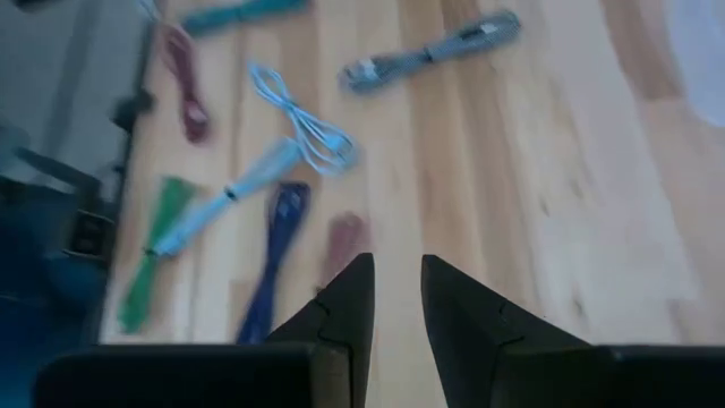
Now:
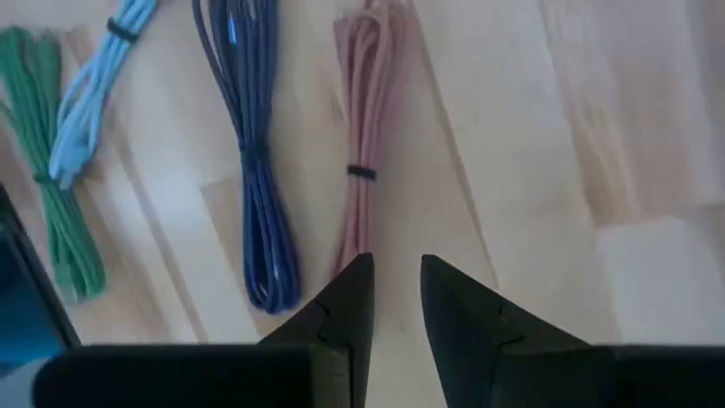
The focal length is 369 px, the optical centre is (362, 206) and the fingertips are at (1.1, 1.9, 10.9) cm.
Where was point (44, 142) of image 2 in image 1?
[159, 232]
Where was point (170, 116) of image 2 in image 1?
[233, 241]
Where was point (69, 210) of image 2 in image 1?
[151, 273]
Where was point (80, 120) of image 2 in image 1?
[185, 228]
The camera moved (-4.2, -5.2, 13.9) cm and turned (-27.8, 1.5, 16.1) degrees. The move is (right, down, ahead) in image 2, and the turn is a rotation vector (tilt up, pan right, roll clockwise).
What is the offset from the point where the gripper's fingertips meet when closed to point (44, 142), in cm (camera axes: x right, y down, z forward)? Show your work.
In image 1: (159, 232)
Lens distortion: small
Without the rotation = (159, 232) rotated by (27.8, -1.5, -16.1) degrees = (126, 109)
Parallax in x = 126 − 44 = 82 px
Pixels from centre = 126 − 362 = -236 px
Depth = (focal length × move right − pixels from centre × move ahead) / parallax = (369 × (-4.2) − (-236) × 13.9) / 82 = (-1549.8 − (-3280.4)) / 82 = 1730.6 / 82 = 21.1 cm
Right of the camera ≈ -18.4 cm
Down from the camera ≈ -3.7 cm
Offset = (right, down, depth) − fingertips = (-18.4, -3.7, 21.1) − (1.1, 1.9, 10.9) = (-19.5, -5.6, 10.2) cm
If I closed now, would that point be between the fingertips? no
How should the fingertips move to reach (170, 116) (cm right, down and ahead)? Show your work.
In image 1: (233, 241)
Lens distortion: small
Without the rotation = (233, 241) rotated by (27.8, -1.5, -16.1) degrees = (205, 96)
Parallax in x = 205 − 170 = 35 px
Pixels from centre = 205 − 362 = -157 px
Depth = (focal length × move right − pixels from centre × move ahead) / parallax = (369 × (-4.2) − (-157) × 13.9) / 35 = (-1549.8 − (-2182.3)) / 35 = 632.5 / 35 = 18.1 cm
Right of the camera = (x − centre x) × depth / focal length = (170 − 362) × 18.1 / 369 = -9.4 cm
Down from the camera = (y − centre y) × depth / focal length = (116 − 206) × 18.1 / 369 = -4.4 cm
Offset = (right, down, depth) − fingertips = (-9.4, -4.4, 18.1) − (1.1, 1.9, 10.9) = (-10.5, -6.3, 7.2) cm
If I closed now, would that point be between the fingertips? no
